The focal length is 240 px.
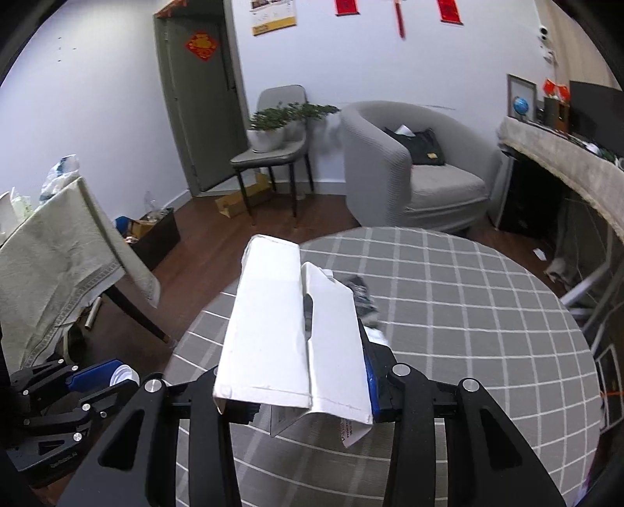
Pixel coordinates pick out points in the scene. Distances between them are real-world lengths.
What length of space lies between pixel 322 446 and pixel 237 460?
68 mm

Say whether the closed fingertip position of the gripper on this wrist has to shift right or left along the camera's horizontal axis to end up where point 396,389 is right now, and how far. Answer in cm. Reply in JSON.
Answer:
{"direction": "right", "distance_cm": 2.7}

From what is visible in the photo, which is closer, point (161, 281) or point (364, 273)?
point (364, 273)

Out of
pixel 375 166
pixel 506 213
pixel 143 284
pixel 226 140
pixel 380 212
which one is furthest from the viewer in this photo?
pixel 226 140

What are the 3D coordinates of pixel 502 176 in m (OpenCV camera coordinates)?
(1.118, -0.506, 1.005)

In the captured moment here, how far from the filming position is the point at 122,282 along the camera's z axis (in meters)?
1.217

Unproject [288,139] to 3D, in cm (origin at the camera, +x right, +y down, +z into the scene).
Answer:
(-14.1, -76.6, 134.0)

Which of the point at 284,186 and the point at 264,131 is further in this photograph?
the point at 284,186

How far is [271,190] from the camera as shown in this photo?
5.719 feet

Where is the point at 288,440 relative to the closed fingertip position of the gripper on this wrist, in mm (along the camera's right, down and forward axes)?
(-19, 99, 16)

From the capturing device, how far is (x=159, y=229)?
50.68 inches

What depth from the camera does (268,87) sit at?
4.282ft

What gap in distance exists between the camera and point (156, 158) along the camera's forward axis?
5.403 ft

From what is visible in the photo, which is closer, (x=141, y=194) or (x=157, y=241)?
(x=157, y=241)

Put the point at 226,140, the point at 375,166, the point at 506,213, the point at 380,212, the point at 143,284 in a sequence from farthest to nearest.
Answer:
the point at 226,140, the point at 506,213, the point at 380,212, the point at 375,166, the point at 143,284

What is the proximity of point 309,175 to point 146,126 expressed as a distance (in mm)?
1522

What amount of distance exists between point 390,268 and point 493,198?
55.96 inches

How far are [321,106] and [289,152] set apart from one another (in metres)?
0.361

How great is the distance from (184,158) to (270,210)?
119.8cm

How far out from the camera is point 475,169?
900 millimetres

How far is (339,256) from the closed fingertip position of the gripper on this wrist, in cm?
18.8

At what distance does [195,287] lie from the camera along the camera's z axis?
1.094 meters

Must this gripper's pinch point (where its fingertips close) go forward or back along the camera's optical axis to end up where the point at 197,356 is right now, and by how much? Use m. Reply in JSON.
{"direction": "forward", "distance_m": 0.083}

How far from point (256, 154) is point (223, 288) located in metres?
0.784

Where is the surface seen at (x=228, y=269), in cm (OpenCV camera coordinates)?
(-42.3, 3.4, 117.4)

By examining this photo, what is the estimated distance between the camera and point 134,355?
0.788m

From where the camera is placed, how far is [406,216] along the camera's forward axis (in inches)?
33.52
